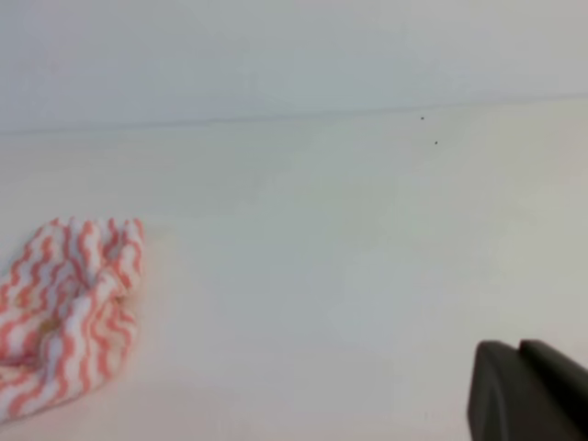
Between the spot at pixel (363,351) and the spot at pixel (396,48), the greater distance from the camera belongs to the spot at pixel (396,48).
